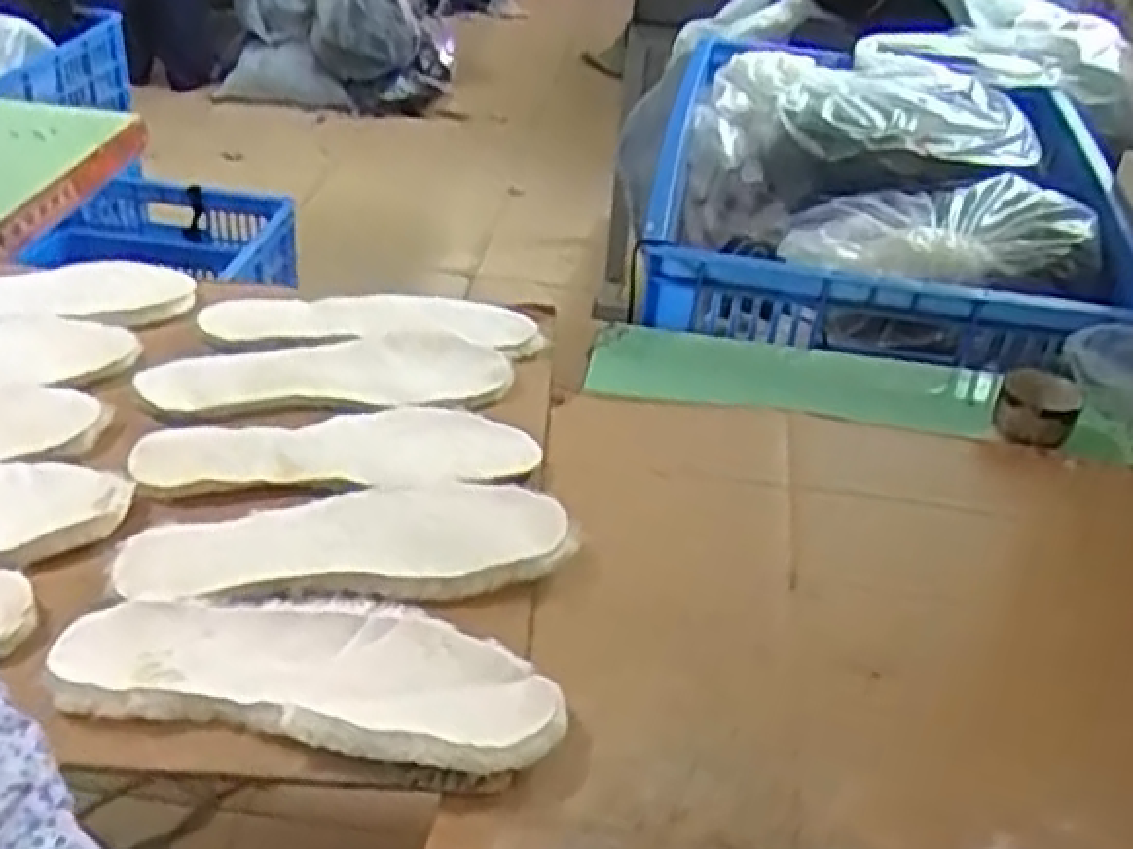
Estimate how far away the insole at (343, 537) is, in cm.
73.6
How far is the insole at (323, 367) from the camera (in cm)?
90.2
